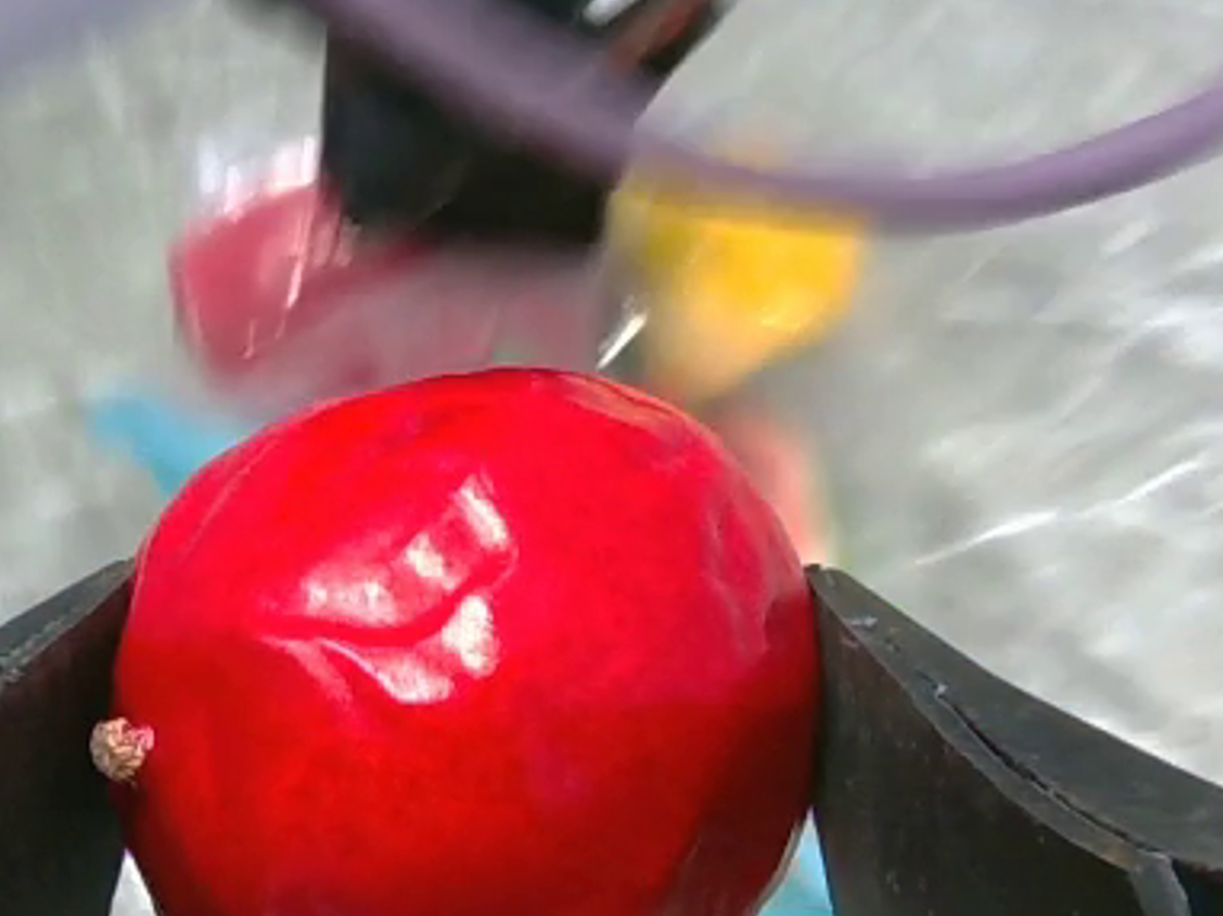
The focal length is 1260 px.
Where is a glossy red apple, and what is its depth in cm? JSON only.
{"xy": [469, 722], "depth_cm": 10.6}
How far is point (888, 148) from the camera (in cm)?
45.2
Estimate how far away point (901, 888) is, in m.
0.10
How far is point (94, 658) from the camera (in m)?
0.12
